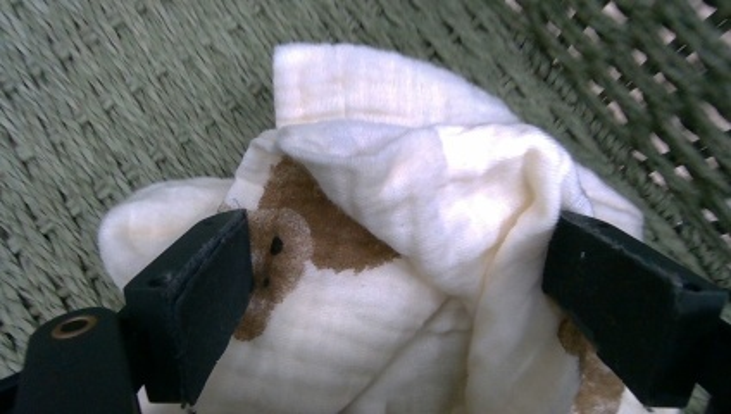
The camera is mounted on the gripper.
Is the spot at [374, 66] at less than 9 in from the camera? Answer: Yes.
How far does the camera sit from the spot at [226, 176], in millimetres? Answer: 131 mm.
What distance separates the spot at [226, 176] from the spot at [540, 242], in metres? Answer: 0.102 m.
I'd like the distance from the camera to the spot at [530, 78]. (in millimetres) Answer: 137 mm.
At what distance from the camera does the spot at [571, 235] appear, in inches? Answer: 3.3 in.
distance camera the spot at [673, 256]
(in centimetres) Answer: 13.0 cm.
